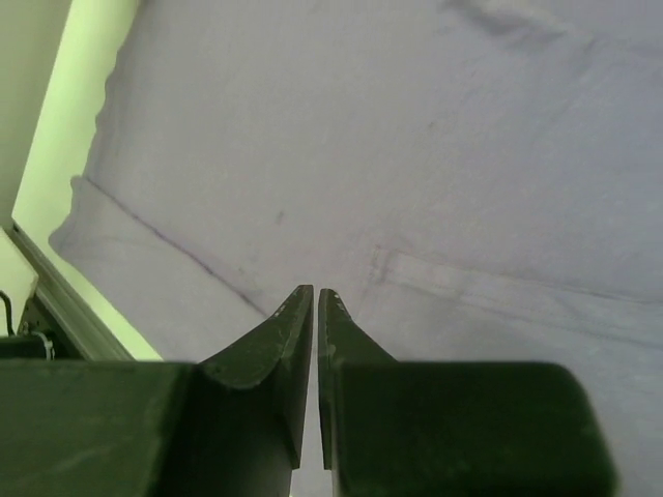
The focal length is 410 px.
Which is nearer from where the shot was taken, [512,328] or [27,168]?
[512,328]

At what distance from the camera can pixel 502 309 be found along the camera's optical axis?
0.730 feet

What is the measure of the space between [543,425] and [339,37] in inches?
12.70

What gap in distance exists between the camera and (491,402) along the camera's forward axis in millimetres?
33

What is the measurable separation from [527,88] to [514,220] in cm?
7.5

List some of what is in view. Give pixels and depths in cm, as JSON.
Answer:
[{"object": "lavender shirt", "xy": [414, 155], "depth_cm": 26.0}]

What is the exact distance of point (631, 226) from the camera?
0.635 ft

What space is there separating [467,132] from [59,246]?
53.0cm

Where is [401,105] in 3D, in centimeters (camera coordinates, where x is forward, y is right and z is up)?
(26.9, 4.6, 9.9)

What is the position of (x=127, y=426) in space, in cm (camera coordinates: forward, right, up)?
(3.2, -1.6, -1.4)

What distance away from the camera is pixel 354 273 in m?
0.277

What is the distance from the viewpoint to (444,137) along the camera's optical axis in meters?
0.250

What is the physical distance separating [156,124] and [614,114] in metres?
0.403

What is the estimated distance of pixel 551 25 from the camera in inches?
8.70

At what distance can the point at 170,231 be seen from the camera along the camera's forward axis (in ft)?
1.309

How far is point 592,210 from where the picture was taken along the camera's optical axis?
0.203m

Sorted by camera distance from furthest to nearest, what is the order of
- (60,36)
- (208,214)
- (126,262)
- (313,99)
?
(60,36)
(126,262)
(208,214)
(313,99)
